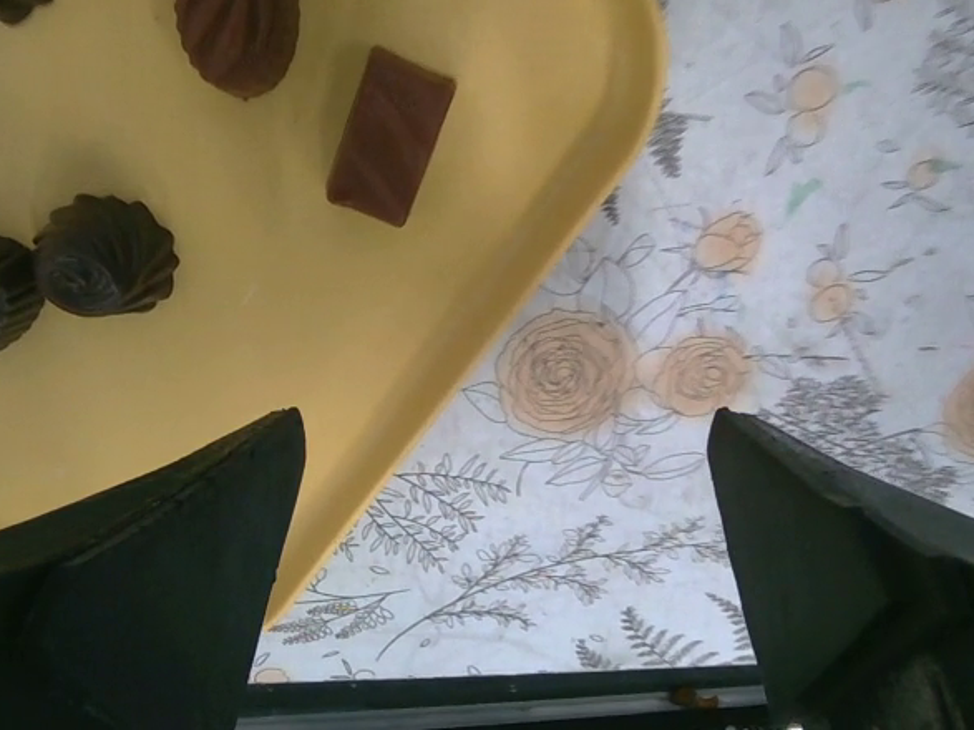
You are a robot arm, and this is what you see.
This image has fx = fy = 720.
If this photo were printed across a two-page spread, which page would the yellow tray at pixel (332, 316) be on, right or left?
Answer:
left
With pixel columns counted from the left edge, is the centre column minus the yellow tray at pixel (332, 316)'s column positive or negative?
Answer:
positive
